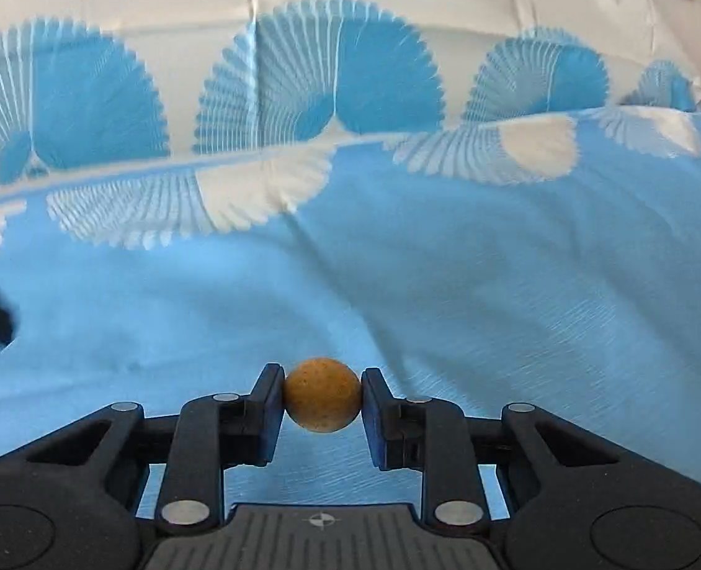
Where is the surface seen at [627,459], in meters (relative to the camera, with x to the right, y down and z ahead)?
(0.048, 0.030, 0.066)

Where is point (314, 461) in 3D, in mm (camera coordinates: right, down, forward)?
(-14, 72, 180)

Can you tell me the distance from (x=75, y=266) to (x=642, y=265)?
41.1 centimetres

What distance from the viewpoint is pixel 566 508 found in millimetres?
56

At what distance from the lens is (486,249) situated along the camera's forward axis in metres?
0.306

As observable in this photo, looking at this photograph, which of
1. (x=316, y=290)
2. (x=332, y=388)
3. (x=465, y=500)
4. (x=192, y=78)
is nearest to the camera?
(x=465, y=500)

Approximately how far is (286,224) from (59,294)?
16.7 cm

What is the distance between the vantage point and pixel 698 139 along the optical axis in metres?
0.514

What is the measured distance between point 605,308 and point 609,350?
3.5 cm

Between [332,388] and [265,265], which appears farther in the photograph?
[265,265]

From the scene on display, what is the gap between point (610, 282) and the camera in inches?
10.65

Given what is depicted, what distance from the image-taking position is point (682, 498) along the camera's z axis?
2.06 inches

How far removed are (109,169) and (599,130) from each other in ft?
1.793

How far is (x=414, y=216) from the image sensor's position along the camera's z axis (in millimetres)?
341

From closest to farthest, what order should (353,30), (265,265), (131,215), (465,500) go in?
1. (465,500)
2. (265,265)
3. (131,215)
4. (353,30)

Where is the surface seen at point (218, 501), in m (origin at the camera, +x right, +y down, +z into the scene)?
(-0.019, 0.032, 0.061)

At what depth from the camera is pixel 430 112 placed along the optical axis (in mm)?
483

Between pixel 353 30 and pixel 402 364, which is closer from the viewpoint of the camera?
pixel 402 364

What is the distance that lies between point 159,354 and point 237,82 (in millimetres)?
282

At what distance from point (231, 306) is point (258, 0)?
0.984 ft

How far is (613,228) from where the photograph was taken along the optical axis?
13.14 inches

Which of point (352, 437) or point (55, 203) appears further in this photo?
point (55, 203)

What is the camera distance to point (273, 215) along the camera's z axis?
33.9 centimetres
